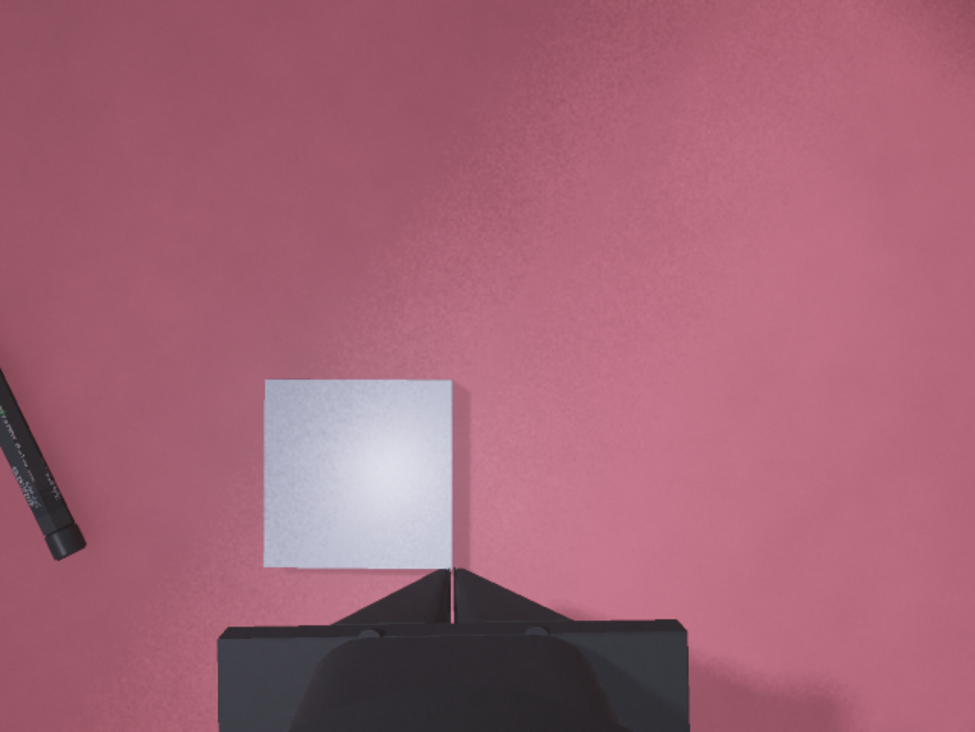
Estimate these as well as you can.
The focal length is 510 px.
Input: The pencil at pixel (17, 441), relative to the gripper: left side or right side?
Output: left
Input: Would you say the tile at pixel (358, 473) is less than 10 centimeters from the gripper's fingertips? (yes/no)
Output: yes
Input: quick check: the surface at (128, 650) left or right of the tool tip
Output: left
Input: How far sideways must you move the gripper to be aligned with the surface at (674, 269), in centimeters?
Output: 8.4 centimeters right
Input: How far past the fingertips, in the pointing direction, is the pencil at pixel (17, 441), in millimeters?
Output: 32 millimeters
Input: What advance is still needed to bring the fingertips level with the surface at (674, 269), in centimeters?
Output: 3.6 centimeters
